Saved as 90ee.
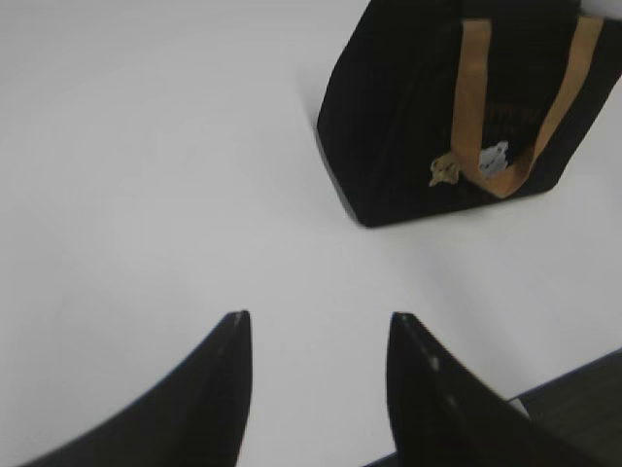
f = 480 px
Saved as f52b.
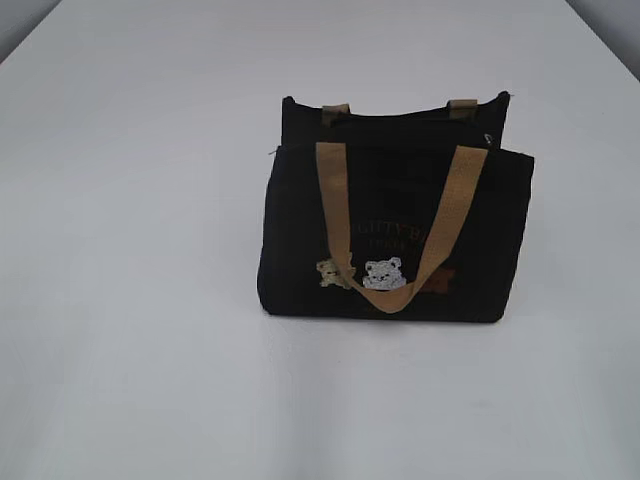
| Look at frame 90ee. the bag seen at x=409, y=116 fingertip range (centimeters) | 20 |
